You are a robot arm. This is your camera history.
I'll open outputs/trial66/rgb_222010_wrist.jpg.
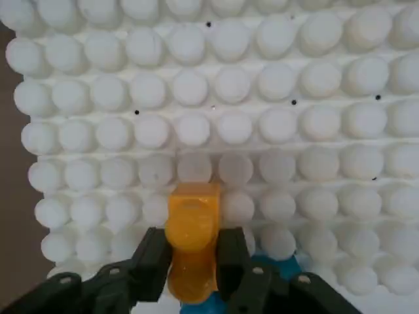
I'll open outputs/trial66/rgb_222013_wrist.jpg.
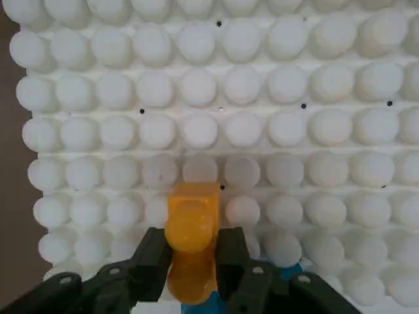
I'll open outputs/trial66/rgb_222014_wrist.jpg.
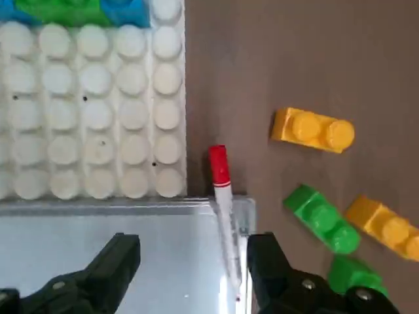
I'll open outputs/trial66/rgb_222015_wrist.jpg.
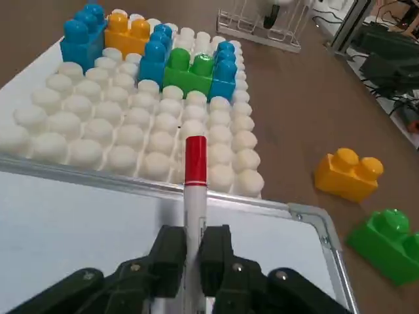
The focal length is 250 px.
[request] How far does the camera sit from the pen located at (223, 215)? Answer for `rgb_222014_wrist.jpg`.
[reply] 9.6 inches
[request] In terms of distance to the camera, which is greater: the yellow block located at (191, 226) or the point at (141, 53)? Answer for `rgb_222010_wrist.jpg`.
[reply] the point at (141, 53)
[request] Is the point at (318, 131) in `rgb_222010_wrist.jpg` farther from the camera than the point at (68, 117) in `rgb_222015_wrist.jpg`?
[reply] no
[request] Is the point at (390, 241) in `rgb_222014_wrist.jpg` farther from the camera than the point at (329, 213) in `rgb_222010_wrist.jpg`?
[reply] yes
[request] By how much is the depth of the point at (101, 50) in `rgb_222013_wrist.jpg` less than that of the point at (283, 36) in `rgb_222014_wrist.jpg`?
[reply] 3.1 inches
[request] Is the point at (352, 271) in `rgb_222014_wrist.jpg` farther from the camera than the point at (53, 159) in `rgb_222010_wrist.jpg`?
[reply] yes
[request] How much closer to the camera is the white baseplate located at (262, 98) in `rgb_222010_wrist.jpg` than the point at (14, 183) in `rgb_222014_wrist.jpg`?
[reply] 1.4 inches
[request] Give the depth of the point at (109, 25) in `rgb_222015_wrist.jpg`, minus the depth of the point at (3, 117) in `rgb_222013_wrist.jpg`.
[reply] 4.5 inches
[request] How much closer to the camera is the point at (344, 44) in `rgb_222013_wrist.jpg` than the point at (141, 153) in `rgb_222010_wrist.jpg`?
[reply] 1.6 inches
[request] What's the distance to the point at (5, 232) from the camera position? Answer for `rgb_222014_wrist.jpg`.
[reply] 9.5 inches
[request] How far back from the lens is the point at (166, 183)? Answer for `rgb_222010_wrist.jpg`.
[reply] 7.8 inches
